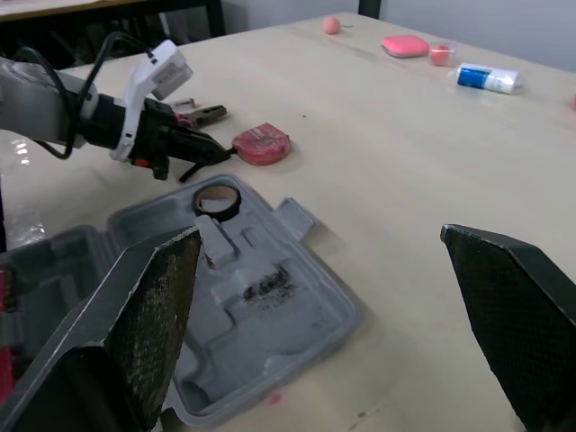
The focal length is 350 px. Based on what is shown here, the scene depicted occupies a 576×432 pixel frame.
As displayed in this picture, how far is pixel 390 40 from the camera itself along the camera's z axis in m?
0.66

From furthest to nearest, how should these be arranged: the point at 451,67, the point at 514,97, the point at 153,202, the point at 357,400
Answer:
the point at 451,67 → the point at 514,97 → the point at 153,202 → the point at 357,400

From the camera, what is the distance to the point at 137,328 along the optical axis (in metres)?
0.06

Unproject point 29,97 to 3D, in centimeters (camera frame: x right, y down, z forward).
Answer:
(-20.2, -9.4, 27.3)

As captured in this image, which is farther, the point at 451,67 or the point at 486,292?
the point at 451,67

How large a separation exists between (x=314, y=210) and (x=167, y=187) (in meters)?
0.15

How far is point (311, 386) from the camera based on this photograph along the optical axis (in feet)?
0.65

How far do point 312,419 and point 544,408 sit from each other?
14.4 centimetres

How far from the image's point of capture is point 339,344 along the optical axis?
21.4 cm

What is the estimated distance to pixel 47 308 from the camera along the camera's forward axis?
0.777 ft

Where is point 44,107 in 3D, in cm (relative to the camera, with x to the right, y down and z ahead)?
(-19.6, -8.9, 28.1)

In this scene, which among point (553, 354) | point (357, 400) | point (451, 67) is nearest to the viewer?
point (553, 354)

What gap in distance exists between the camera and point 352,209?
0.31 meters

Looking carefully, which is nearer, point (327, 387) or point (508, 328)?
point (508, 328)

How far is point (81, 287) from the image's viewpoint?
0.25 meters

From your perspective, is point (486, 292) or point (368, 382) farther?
point (368, 382)

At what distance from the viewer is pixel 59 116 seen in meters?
0.29

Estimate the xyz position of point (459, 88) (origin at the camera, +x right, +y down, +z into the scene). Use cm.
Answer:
(25.4, -19.1, 51.3)

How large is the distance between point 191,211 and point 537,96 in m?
0.50

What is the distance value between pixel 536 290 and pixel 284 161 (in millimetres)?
322

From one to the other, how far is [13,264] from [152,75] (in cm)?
18.5

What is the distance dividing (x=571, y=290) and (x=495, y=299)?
16 millimetres

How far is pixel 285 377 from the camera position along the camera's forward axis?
195 mm
